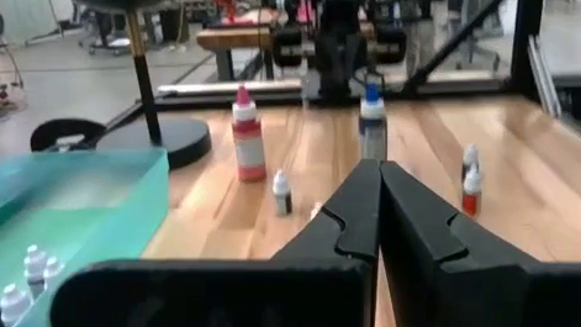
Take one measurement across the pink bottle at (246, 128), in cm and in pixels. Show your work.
Physical size ~ 12.0 cm
Edges: (241, 85), (253, 181)
Size in the image = sqrt((253 - 241)**2 + (181 - 85)**2) = 97 px
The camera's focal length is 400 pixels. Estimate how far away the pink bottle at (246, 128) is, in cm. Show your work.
Distance = focal length * physical size / size in the image = 400 * 12.0 / 97 = 49.5 cm
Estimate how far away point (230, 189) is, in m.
0.485
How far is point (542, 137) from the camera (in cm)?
60.2
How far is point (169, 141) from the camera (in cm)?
56.5
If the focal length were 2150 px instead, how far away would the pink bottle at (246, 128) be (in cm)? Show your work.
Distance = focal length * physical size / size in the image = 2150 * 12.0 / 97 = 266.0 cm
